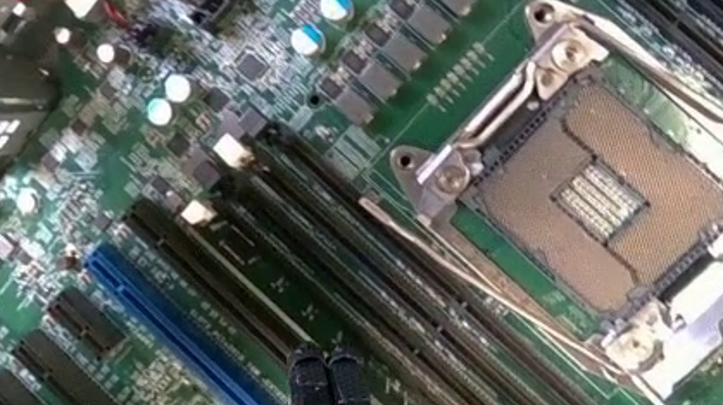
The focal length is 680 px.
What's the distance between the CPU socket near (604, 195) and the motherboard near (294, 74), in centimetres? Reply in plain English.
A string stretched from the CPU socket near (604, 195) to the motherboard near (294, 74) would measure 9.5 centimetres.
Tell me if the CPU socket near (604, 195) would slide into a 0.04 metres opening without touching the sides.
No.
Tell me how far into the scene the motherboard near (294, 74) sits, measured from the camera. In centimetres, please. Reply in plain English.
The motherboard near (294, 74) is at a depth of 20.4 centimetres.
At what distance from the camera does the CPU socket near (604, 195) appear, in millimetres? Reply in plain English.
From the viewpoint of this photo, the CPU socket near (604, 195) is 189 millimetres away.
